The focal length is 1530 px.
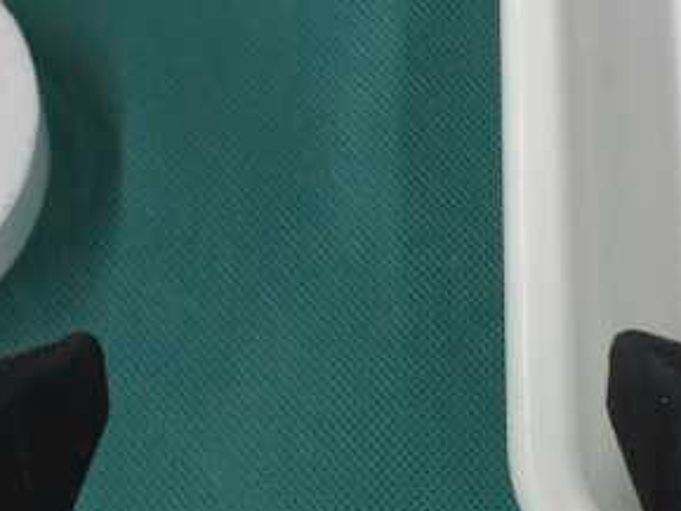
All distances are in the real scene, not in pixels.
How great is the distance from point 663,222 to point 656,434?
5.83 inches

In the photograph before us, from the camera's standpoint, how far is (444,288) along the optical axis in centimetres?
27.5

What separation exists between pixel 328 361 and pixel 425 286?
0.023 m

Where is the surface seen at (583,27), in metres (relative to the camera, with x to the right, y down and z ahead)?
(0.046, -0.044, 0.293)

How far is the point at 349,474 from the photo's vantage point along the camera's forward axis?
26.2cm

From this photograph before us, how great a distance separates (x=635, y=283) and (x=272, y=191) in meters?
0.068

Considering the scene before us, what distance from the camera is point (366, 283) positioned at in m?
0.275

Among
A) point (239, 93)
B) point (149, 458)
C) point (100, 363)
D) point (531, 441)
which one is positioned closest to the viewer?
point (100, 363)

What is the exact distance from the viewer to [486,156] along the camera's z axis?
0.285m

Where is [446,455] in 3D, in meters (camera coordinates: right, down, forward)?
(0.018, 0.035, 0.265)

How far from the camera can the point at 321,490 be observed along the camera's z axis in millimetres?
261

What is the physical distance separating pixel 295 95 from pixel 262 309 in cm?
4.2

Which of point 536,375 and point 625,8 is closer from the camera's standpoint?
point 536,375

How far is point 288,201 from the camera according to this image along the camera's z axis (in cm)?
27.9

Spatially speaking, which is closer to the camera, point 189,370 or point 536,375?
point 536,375

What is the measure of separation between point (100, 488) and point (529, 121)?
0.310ft

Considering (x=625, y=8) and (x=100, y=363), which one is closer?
(x=100, y=363)

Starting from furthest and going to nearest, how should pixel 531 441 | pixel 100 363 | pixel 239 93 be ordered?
pixel 239 93, pixel 531 441, pixel 100 363

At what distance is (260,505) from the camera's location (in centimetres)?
26.0

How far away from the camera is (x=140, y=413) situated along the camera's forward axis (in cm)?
26.4

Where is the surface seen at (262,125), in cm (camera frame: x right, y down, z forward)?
(-1.4, -2.4, 28.4)

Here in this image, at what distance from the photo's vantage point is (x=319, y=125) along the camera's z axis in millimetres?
285

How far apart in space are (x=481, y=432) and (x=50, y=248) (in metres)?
0.083
